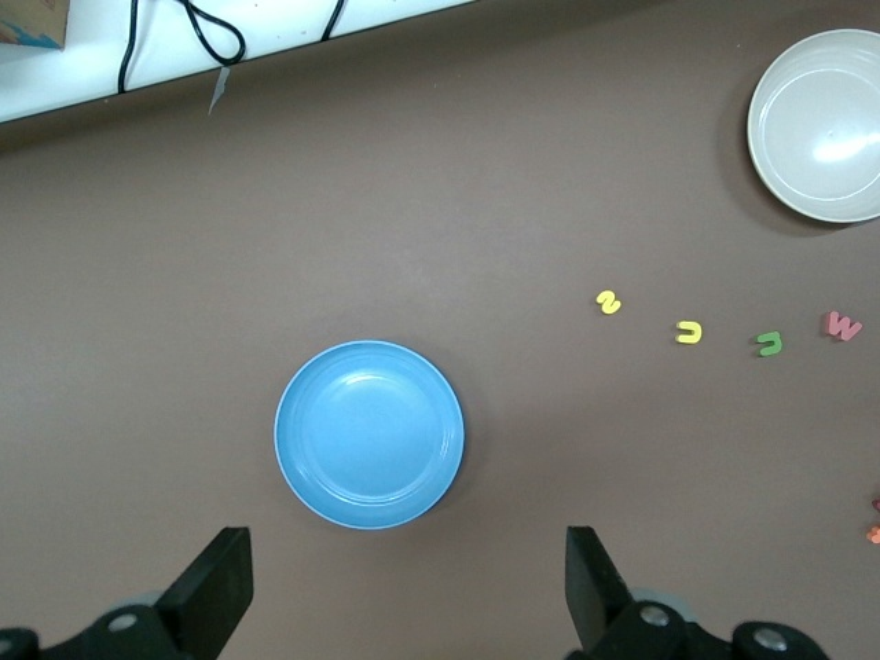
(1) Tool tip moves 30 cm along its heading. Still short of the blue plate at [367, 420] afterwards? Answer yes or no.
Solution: yes
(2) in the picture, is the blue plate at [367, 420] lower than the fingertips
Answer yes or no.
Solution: no
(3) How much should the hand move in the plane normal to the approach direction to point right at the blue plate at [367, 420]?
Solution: left 7.2 cm and down 6.3 cm
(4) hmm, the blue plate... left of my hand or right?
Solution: left
